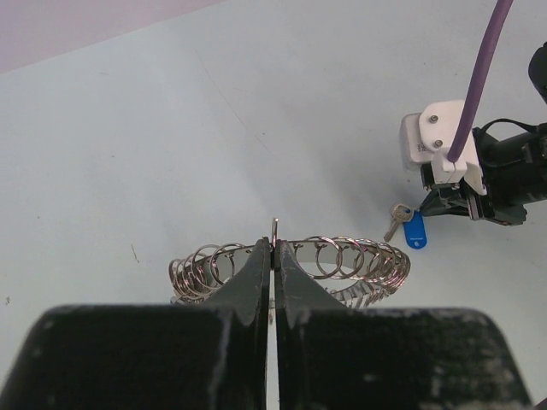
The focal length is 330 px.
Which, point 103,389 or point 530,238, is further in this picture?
point 530,238

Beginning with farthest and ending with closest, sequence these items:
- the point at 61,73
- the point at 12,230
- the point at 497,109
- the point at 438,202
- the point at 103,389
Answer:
1. the point at 61,73
2. the point at 497,109
3. the point at 12,230
4. the point at 438,202
5. the point at 103,389

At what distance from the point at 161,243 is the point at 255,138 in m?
0.182

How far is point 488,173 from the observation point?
274 millimetres

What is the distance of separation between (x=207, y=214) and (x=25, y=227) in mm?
218

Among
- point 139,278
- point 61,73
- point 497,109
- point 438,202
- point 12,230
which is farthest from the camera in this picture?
point 61,73

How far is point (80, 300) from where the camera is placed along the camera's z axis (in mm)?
355

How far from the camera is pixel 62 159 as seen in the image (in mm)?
441

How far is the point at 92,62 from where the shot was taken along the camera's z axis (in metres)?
0.526

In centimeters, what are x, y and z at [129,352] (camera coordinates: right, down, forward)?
(-1.4, 1.4, 3.2)

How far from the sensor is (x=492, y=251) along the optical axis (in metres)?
0.369

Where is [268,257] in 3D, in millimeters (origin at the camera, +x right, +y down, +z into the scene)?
(-3, 18, 120)

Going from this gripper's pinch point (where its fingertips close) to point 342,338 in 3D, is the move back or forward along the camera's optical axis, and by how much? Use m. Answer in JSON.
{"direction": "back", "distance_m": 0.117}

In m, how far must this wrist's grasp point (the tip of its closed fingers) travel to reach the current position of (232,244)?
0.229

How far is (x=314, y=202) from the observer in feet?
1.323

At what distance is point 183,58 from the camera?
525 millimetres

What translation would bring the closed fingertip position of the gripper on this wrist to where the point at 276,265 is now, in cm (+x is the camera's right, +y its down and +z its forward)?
(0.2, 0.2, -3.4)

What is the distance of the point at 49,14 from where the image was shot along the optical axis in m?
0.486

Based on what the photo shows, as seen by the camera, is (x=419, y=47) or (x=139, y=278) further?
(x=419, y=47)

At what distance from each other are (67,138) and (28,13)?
19.5 cm

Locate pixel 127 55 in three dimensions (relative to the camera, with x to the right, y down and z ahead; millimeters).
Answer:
(-239, -245, 532)

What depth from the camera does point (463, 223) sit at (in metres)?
0.385

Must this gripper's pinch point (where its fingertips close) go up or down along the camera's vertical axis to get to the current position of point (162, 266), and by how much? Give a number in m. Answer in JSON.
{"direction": "down", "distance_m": 0.048}

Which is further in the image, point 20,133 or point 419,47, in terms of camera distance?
point 419,47

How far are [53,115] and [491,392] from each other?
582mm

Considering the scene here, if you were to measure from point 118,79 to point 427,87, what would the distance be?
0.464m

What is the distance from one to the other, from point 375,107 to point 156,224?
13.10 inches
